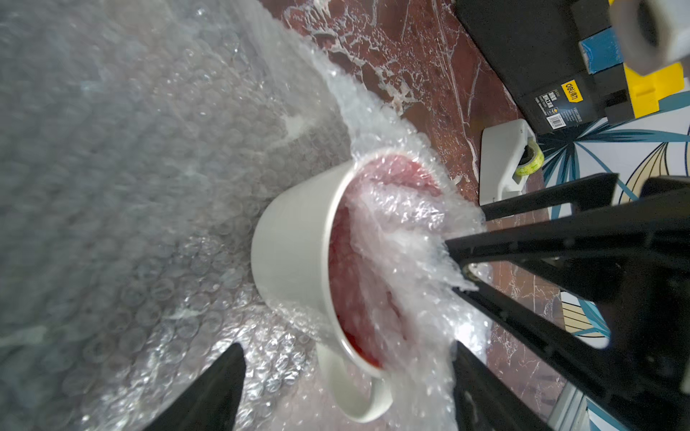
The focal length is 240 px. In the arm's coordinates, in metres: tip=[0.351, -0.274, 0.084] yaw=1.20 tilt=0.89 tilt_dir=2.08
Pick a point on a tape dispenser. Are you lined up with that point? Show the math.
Tape dispenser: at (502, 160)
Going straight down, the gripper lands at: (276, 319)
Gap right in the picture ≈ 0.280 m
Gap up in the picture ≈ 0.150 m
Picture right, in the arm's axes = (cos(yaw), sin(yaw)) = (cos(1.20), sin(1.20)) = (0.362, 0.932)
Picture up, in the arm's axes = (-sin(yaw), cos(yaw)) = (-0.932, 0.362)
Move = gap right · picture right + gap up · picture up = 0.280 · (0.362, 0.932) + 0.150 · (-0.932, 0.362) = (-0.038, 0.315) m
New position = tip + move = (0.351, -0.274) + (-0.038, 0.315) = (0.313, 0.041) m
Length of the move = √((-0.038)² + 0.315²) = 0.317 m
Lined up (within 0.02 m)? 0.317 ≥ 0.02, so no
